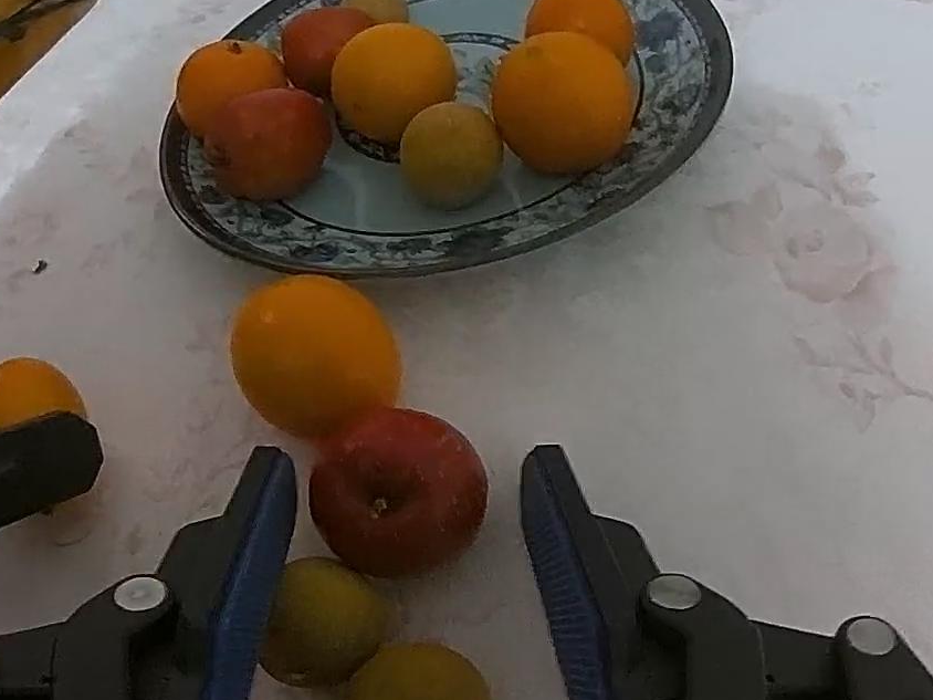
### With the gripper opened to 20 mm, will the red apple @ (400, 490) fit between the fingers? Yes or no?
No

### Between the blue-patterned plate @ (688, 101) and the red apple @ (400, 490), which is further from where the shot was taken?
blue-patterned plate

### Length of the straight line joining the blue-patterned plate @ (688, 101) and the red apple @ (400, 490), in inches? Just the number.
5.0

